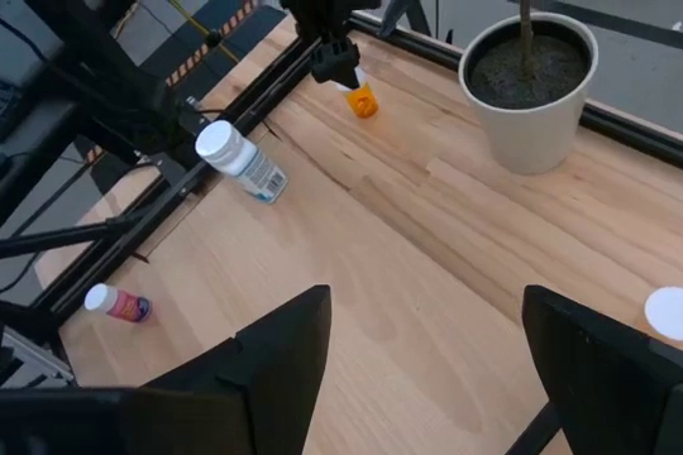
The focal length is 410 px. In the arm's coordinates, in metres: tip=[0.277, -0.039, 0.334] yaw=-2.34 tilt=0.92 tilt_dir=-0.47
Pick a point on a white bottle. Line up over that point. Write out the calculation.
White bottle: at (232, 153)
Going straight down, the gripper lands at: (515, 391)
Error right in the image: about -0.210 m
Error up in the image: about 0.201 m
Image right, in the arm's axes = (cos(yaw), sin(yaw)) = (cos(-2.34), sin(-2.34)) = (-0.696, -0.718)
Image up, in the arm's axes = (-sin(yaw), cos(yaw)) = (0.718, -0.696)
Move = error right * image right + error up * image up = -0.210 * (-0.696, -0.718) + 0.201 * (0.718, -0.696) = (0.290, 0.011) m
Target = tip + move = (0.277, -0.039) + (0.290, 0.011) = (0.567, -0.028) m
Length of the move = sqrt(0.290^2 + 0.011^2) = 0.290 m
Lined up to begin with (within 0.02 m)? 0.290 >= 0.02, so no
